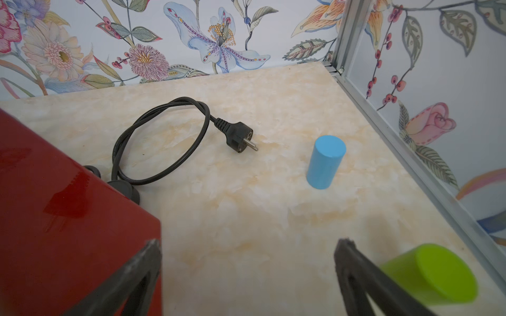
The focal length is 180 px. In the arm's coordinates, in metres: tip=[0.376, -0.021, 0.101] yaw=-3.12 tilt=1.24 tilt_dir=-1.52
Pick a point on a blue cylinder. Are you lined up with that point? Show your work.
Blue cylinder: pixel (326, 161)
Spot straight below the gripper: (255, 285)
Error right in the image ≈ 0.076 m
Error up in the image ≈ 0.088 m
Image right, in the arm's axes = (cos(yaw), sin(yaw)) = (cos(-3.12), sin(-3.12)) = (-1.000, -0.022)
Image up, in the arm's axes = (-sin(yaw), cos(yaw)) = (0.022, -1.000)
Move = error right · image right + error up · image up = 0.076 · (-1.000, -0.022) + 0.088 · (0.022, -1.000) = (-0.074, -0.090) m
Target = tip + move = (0.376, -0.021) + (-0.074, -0.090) = (0.302, -0.111) m
Length of the move = √((-0.074)² + (-0.090)²) = 0.117 m
Lined up (within 0.02 m)? 0.117 ≥ 0.02, so no
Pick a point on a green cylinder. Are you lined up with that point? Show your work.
Green cylinder: pixel (433, 273)
Spot straight below the gripper: (255, 285)
Error right in the image ≈ 0.111 m
Error up in the image ≈ -0.003 m
Image right, in the arm's axes = (cos(yaw), sin(yaw)) = (cos(-3.12), sin(-3.12)) = (-1.000, -0.022)
Image up, in the arm's axes = (-sin(yaw), cos(yaw)) = (0.022, -1.000)
Move = error right · image right + error up · image up = 0.111 · (-1.000, -0.022) + (-0.003) · (0.022, -1.000) = (-0.111, 0.001) m
Target = tip + move = (0.376, -0.021) + (-0.111, 0.001) = (0.265, -0.020) m
Length of the move = √((-0.111)² + 0.001²) = 0.111 m
Lined up (within 0.02 m)? 0.111 ≥ 0.02, so no
